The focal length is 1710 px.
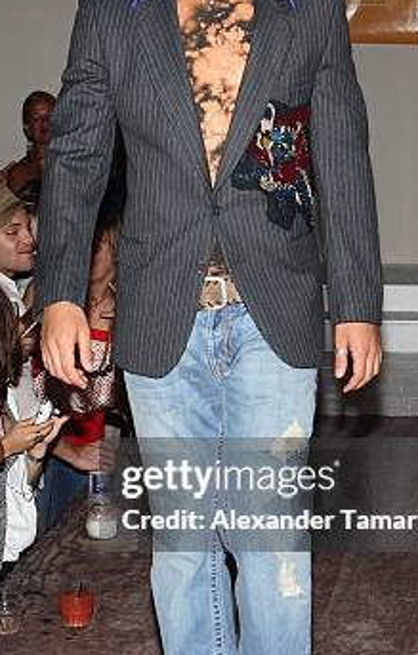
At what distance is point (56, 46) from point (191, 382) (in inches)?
306

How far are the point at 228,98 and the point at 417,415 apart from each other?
16.1 feet

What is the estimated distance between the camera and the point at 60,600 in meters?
4.29

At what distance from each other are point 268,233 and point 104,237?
106 inches

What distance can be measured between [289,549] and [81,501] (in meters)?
2.57

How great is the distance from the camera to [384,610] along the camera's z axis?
14.3ft

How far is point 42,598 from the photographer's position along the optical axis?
14.7 ft

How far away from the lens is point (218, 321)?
115 inches

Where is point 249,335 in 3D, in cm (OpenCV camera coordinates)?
(7, 1, 290)

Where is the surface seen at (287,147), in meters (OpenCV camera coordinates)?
(0.13, -0.31, 2.93)

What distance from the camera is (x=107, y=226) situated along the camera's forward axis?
5651 millimetres

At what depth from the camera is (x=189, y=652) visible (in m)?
3.00

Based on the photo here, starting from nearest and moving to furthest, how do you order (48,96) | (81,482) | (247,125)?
(247,125) → (81,482) → (48,96)

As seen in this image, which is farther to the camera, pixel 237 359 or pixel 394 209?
pixel 394 209

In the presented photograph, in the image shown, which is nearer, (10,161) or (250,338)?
(250,338)

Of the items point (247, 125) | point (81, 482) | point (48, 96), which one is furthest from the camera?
point (48, 96)

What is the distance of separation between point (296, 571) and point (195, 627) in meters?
0.21

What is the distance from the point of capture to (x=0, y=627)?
4.18 metres

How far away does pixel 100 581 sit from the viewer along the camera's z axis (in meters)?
4.62

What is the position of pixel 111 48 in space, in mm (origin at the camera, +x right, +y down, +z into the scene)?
(-167, -479, 2926)

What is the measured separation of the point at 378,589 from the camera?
456cm

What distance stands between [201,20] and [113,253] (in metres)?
2.65

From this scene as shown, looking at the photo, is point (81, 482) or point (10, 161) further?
point (10, 161)
